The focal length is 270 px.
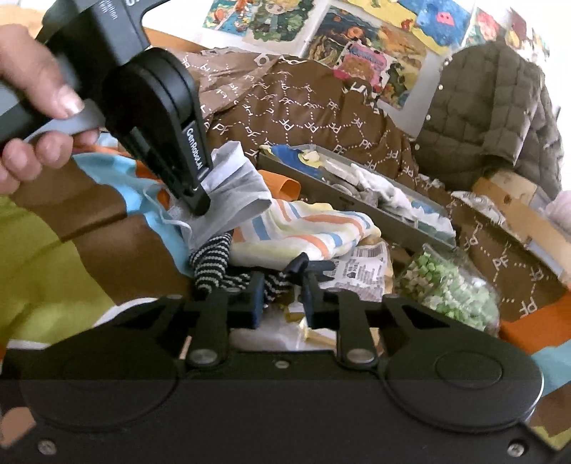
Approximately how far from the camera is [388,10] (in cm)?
95.1

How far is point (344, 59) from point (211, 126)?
979 mm

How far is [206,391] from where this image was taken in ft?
0.141

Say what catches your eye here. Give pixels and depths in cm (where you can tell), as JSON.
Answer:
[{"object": "grey tray", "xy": [380, 218], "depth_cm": 39.0}, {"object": "black-and-white striped sock", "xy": [214, 267]}, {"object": "quilted jacket", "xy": [492, 117], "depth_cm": 58.7}, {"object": "printed packet", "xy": [364, 271]}, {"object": "pastel striped cloth", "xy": [303, 232]}, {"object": "mask", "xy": [235, 192]}]

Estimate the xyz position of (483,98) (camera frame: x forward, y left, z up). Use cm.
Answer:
(62.7, -66.6, 41.0)

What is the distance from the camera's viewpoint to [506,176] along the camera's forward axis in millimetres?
573

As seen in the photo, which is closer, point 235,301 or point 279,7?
point 235,301

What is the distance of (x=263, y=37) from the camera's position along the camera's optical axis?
41.95 inches

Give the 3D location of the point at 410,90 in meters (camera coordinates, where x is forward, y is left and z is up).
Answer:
(1.109, -0.631, 0.656)

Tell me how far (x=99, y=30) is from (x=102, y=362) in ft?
0.373

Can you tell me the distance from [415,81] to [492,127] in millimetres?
657

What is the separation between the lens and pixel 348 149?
2.254 ft

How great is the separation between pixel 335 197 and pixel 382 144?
1.341 feet

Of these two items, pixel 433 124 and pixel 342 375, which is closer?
pixel 342 375

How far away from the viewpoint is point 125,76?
83 millimetres

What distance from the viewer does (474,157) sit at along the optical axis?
696 millimetres

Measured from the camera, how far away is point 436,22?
935mm

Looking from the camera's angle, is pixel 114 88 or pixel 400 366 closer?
pixel 400 366
